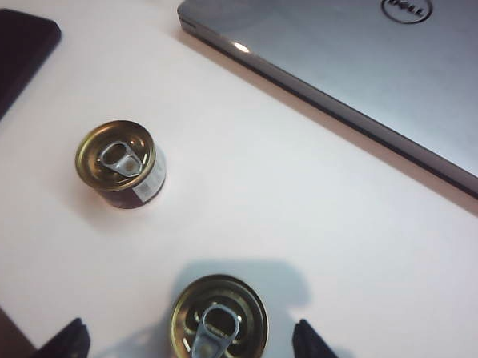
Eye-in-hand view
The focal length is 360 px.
**Does the left half of the photo contain less or more of the silver laptop near column 390, row 66 than the right half?**
less

**From the camera's view, which side of the gripper, left or right, is opposite the side the black phone near column 7, row 50 is on?**
right

**If this photo were flipped horizontally, which side of the black phone near column 7, row 50 would the silver laptop near column 390, row 66 appear on, right or left?**
left

